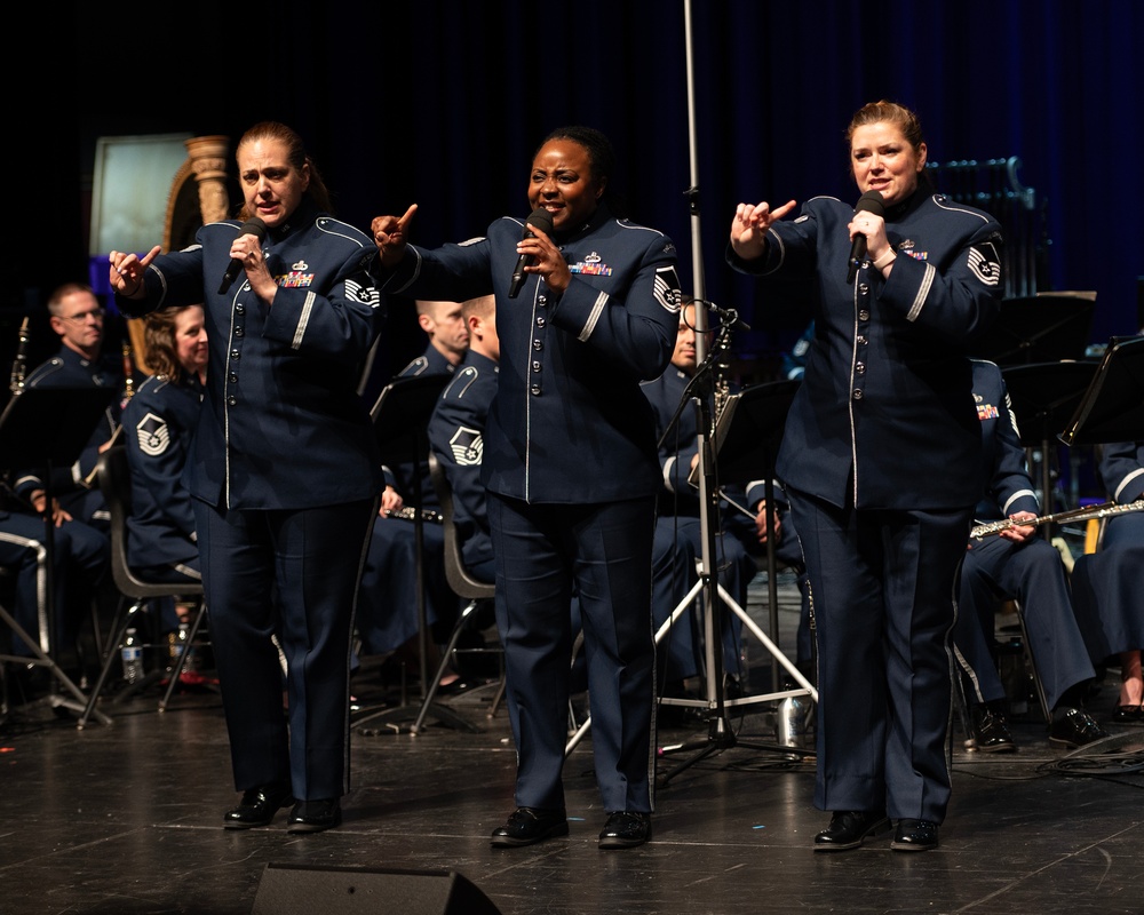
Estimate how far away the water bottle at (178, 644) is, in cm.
1286.7
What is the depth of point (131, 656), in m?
12.906
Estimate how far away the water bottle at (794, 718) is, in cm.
985.9
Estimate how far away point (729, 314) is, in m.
8.359
